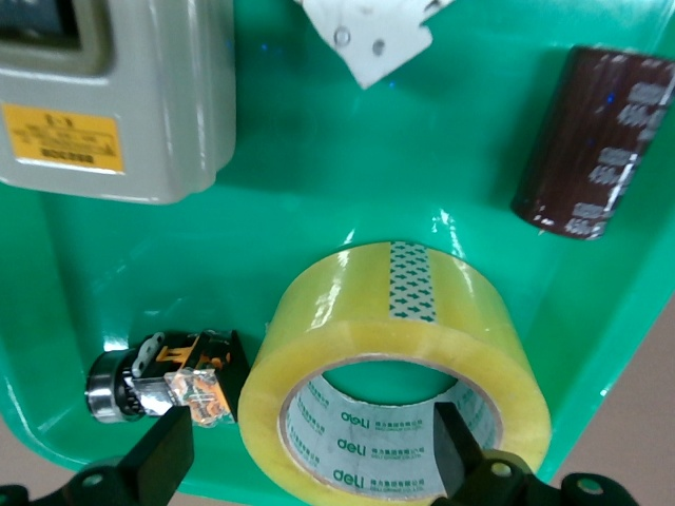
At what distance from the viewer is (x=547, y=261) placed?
158 millimetres

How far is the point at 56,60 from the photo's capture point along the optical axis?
93mm

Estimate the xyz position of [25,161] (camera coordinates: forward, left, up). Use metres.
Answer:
(0.108, 0.084, 0.026)

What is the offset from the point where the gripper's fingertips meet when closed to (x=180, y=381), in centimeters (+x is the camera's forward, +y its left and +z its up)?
(1.2, 5.9, 0.9)

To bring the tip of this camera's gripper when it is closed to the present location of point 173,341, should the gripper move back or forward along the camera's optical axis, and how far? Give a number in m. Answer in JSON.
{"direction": "forward", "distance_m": 0.030}

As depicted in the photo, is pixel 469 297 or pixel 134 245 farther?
pixel 134 245

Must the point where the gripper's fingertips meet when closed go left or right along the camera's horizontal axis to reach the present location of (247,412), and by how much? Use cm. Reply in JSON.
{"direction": "left", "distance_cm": 2.3}

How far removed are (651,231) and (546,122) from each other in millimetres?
46

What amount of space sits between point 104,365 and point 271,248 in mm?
95

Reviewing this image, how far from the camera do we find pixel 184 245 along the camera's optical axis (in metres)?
0.18

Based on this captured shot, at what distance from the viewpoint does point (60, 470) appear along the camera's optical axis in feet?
0.93

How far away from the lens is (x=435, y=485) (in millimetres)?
167

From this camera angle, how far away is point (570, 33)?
121 millimetres

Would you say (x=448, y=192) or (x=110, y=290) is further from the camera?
(x=110, y=290)

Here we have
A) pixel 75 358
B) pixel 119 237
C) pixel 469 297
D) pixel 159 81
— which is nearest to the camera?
pixel 159 81

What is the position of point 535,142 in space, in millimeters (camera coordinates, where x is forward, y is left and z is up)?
(128, -61, 36)

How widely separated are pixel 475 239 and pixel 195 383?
5.18 inches

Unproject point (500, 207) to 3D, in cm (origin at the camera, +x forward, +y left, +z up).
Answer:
(15.0, -5.9, 1.9)

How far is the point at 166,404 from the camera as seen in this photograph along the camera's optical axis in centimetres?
18.2

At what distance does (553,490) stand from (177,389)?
0.15 m

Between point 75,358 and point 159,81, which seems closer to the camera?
point 159,81

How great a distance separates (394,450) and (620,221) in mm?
131

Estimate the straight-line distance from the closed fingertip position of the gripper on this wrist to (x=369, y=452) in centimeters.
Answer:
4.0

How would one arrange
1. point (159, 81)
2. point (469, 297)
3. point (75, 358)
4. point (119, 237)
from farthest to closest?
point (75, 358) → point (119, 237) → point (469, 297) → point (159, 81)

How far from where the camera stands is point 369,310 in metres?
0.13

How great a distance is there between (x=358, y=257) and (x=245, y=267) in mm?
53

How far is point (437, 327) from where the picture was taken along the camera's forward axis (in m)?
0.12
